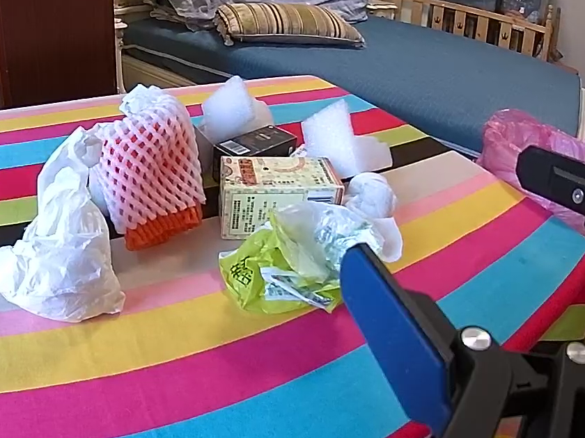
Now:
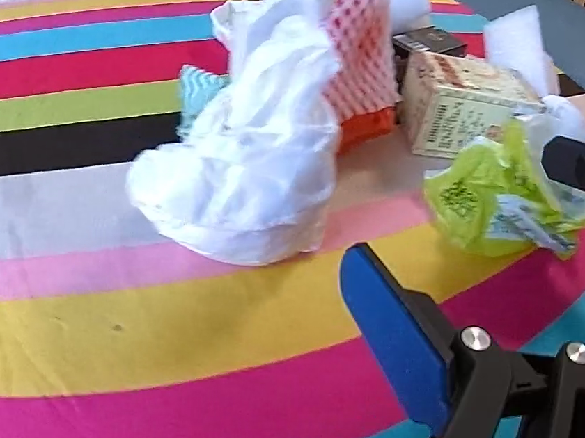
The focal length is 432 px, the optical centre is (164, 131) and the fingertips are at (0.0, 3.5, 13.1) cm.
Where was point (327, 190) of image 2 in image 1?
[98, 272]
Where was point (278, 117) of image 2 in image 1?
[60, 229]
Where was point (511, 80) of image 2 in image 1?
[314, 168]
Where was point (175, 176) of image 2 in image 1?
[4, 266]
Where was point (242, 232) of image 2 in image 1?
[47, 298]
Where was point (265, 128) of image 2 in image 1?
[52, 236]
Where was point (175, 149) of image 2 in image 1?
[6, 249]
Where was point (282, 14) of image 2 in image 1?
[60, 167]
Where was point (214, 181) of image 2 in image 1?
[24, 268]
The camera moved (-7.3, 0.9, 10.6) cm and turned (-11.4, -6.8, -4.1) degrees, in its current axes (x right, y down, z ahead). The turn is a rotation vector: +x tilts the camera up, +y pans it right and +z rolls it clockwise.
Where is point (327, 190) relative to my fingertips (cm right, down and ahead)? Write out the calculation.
Match in image 1: (98, 272)
Lens distortion: too large to triangulate
Estimated depth ≈ 15.3 cm
Right of the camera ≈ 6.1 cm
Down from the camera ≈ 2.2 cm
From the fingertips = (right, down, depth) - fingertips = (6.1, 2.2, 15.3) - (0.0, 3.5, 13.1) = (6.1, -1.3, 2.2) cm
Between the fingers? no
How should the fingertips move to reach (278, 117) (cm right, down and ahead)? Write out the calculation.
Match in image 1: (60, 229)
Lens distortion: small
With the camera's turn undone = (60, 229) rotated by (11.4, 6.8, 4.1) degrees = (111, 135)
Parallax in x = 111 - 278 = -167 px
Pixels from centre = 111 - 164 = -53 px
Depth = (focal length · move right - pixels from centre · move ahead) / parallax = (432 · (-7.3) - (-53) · 10.6) / (-167) = (-3153.6 - (-561.8)) / (-167) = -2591.8 / (-167) = 15.5 cm
Right of the camera = (x - centre x) · depth / focal length = (278 - 164) · 15.5 / 432 = 4.1 cm
Down from the camera = (y - centre y) · depth / focal length = (117 - 131) · 15.5 / 432 = -0.5 cm
From the fingertips = (right, down, depth) - fingertips = (4.1, -0.5, 15.5) - (0.0, 3.5, 13.1) = (4.1, -4.0, 2.4) cm
Between the fingers? no
